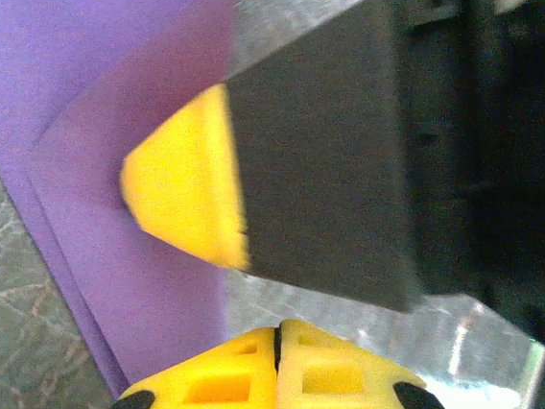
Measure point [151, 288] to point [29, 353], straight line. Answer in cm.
3 centimeters or so.
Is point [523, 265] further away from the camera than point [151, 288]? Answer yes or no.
no
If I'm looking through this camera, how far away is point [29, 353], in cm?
Close to 8 centimeters.
